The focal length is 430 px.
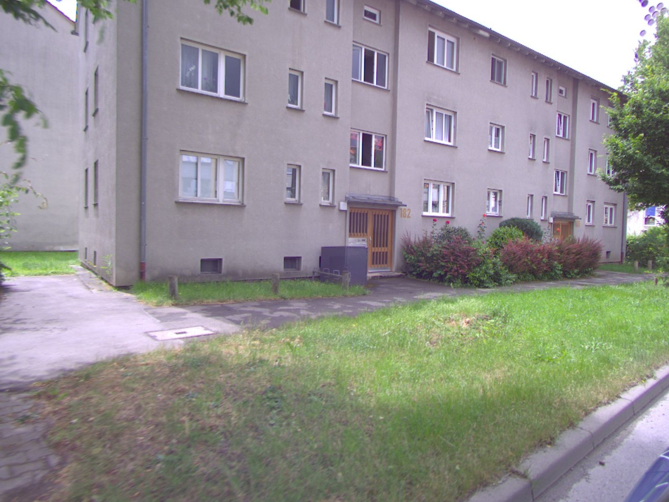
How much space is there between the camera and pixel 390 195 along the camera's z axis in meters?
14.6

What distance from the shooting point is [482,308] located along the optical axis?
23.4 feet

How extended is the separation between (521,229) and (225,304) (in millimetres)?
12256

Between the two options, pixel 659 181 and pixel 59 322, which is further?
pixel 659 181

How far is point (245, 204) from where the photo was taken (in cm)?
1128

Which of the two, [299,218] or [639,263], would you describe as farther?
[639,263]

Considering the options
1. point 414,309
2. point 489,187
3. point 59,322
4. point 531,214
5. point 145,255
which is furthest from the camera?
point 531,214

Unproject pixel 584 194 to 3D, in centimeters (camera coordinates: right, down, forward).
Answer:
(1267, -276, 2192)

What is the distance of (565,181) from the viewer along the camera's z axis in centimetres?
2171

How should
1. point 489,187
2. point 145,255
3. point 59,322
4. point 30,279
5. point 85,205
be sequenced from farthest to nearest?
point 489,187 → point 85,205 → point 30,279 → point 145,255 → point 59,322

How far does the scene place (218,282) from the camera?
1018 centimetres

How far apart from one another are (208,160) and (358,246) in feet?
14.8

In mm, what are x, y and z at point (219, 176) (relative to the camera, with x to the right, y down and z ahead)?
(-2980, -1860, 11019)

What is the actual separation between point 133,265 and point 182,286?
60.3 inches

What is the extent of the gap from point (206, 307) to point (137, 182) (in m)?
3.98

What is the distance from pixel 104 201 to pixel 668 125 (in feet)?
48.0

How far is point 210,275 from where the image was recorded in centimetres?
1087

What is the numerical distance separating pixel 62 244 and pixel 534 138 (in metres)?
25.2

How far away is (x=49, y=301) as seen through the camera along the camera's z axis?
25.6 feet

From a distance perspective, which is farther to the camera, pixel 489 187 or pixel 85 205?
pixel 489 187

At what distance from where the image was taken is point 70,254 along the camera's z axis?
1965cm

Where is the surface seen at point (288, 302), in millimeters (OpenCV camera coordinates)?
(-911, 983, 8475)

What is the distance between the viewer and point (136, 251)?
32.3 ft
